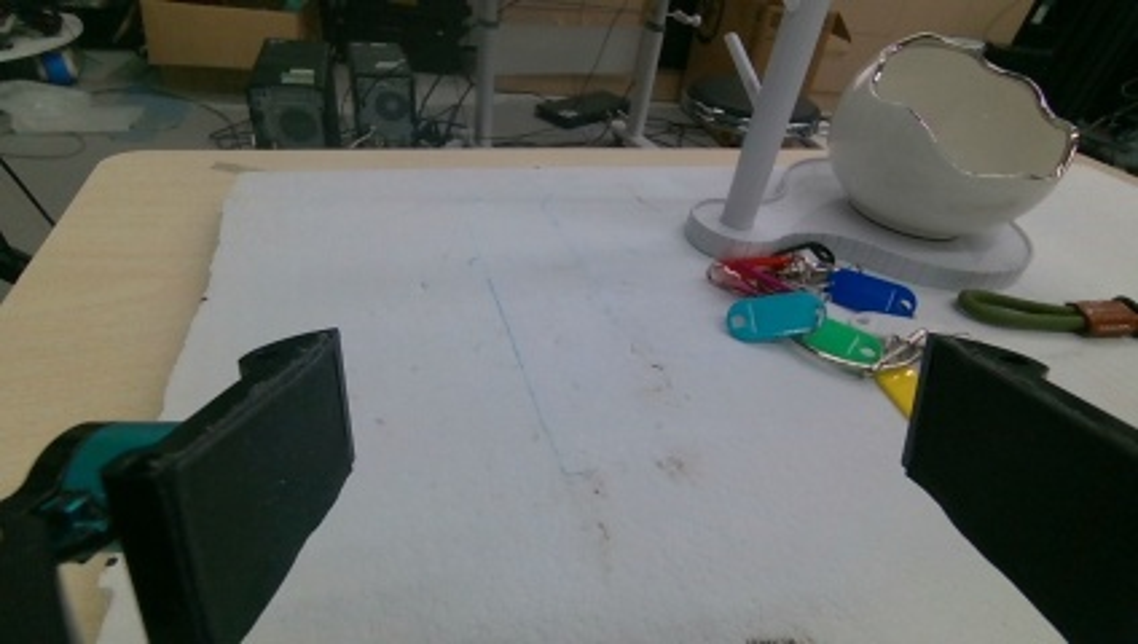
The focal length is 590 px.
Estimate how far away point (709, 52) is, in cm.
239.9
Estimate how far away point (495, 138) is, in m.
2.138
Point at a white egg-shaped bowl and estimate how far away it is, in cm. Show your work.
Location: (903, 143)
Edges: (866, 72), (1019, 215)
Span in pixels = sqrt((1019 - 866)^2 + (215 - 72)^2) = 209 px
Physical span ≈ 12.3 cm
Distance from the camera = focal length * physical span / span in pixels = 590 * 12.3 / 209 = 34.7 cm
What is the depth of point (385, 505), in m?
0.195
